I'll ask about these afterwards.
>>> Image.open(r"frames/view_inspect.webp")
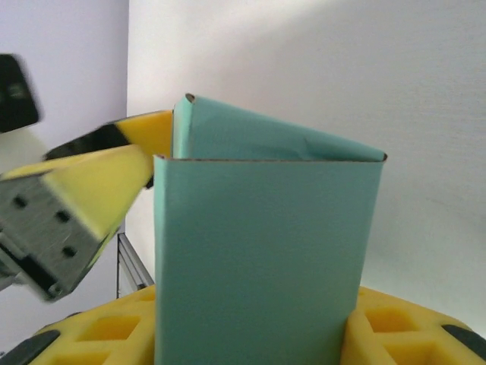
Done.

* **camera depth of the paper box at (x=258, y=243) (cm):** 5.9
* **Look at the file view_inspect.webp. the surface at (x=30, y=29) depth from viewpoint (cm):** 49.5
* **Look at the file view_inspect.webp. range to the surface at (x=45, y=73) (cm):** 52.4
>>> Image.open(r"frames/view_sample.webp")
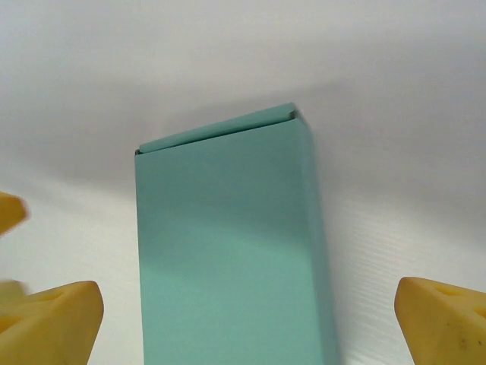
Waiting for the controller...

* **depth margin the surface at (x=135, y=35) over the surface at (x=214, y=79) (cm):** 3.6
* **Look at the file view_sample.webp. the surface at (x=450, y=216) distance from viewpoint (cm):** 14.9
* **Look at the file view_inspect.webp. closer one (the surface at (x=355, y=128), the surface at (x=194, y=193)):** surface at (x=194, y=193)
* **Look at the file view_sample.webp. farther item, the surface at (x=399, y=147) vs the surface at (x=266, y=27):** surface at (x=266, y=27)
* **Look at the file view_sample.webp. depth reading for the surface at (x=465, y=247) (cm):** 14.5
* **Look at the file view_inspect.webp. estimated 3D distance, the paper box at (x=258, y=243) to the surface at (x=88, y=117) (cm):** 62.7
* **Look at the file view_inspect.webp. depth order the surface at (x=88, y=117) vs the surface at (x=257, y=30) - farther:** surface at (x=88, y=117)
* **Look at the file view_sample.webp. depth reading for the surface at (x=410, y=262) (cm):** 15.4
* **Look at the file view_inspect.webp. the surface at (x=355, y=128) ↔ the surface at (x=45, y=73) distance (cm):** 57.9
